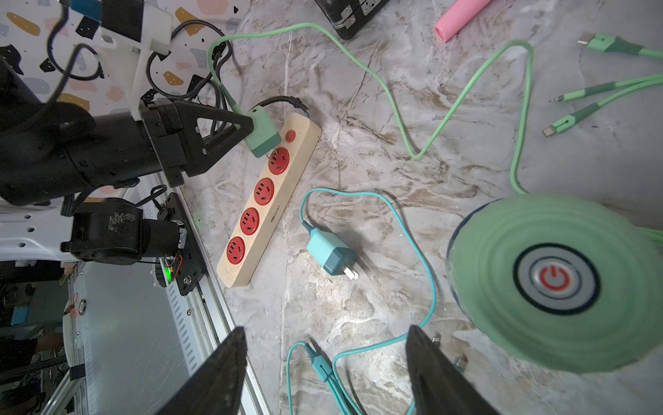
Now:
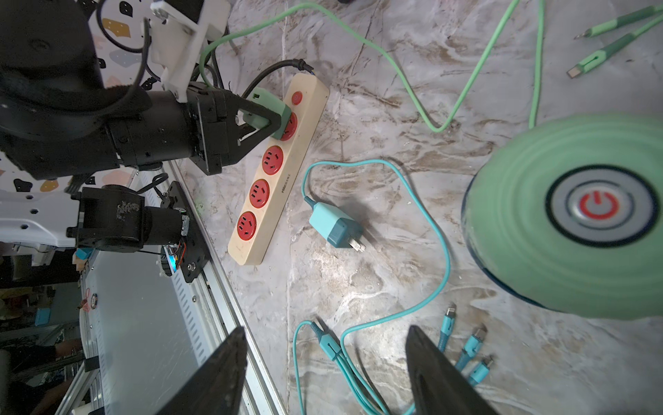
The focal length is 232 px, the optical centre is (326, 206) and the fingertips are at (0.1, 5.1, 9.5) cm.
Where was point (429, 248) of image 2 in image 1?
[417, 279]
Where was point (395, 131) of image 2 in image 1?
[389, 167]
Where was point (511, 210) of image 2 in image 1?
[485, 269]
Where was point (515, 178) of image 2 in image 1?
[490, 243]
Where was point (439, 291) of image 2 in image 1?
[426, 321]
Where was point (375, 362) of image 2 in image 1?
[364, 385]
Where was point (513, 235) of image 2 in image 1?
[485, 290]
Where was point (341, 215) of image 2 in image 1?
[337, 244]
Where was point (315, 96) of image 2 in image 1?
[308, 136]
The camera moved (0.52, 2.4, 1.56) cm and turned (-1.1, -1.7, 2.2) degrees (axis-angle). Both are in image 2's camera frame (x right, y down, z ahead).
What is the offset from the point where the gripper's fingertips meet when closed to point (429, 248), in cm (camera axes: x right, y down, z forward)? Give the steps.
Same point in image 1: (417, 279)
Lens distortion: small, but non-square pixels can throw off triangulation
Depth ≈ 21.7 cm
Right of the camera ≈ 9.6 cm
Down from the camera ≈ 3.7 cm
From the fingertips = (right, down, depth) - fingertips = (9.6, 3.7, 21.7) - (0.1, 5.1, 9.5) = (9.5, -1.4, 12.2) cm
Between the fingers? no
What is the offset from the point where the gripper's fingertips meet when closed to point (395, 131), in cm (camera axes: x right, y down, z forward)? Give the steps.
Same point in image 1: (389, 167)
Lens distortion: small, but non-square pixels can throw off triangulation
Depth ≈ 24.9 cm
Right of the camera ≈ 7.3 cm
Down from the camera ≈ -7.4 cm
From the fingertips = (right, down, depth) - fingertips = (7.3, -7.4, 24.9) - (0.1, 5.1, 9.5) = (7.2, -12.5, 15.4) cm
Between the fingers? no
